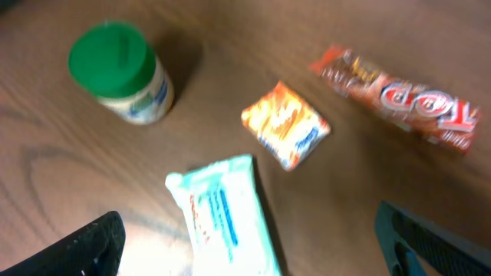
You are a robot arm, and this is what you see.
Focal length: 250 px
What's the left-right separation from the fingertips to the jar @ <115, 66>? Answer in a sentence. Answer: The lateral offset of the jar @ <115, 66> from the gripper fingertips is 102 mm left.
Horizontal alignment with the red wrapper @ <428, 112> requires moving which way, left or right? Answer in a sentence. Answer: The lateral correction needed for the red wrapper @ <428, 112> is to the right.
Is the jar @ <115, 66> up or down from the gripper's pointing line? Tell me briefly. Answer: It's up in the gripper's frame.
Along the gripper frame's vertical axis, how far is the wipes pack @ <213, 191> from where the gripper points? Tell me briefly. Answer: Shift 64 mm down.
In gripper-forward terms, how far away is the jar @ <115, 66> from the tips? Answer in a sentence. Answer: Along where the gripper points, the separation between its tips and the jar @ <115, 66> is 130 mm.
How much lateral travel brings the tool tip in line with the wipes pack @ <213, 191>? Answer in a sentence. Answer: With respect to the gripper tips, the lateral displacement of the wipes pack @ <213, 191> is 27 mm left.
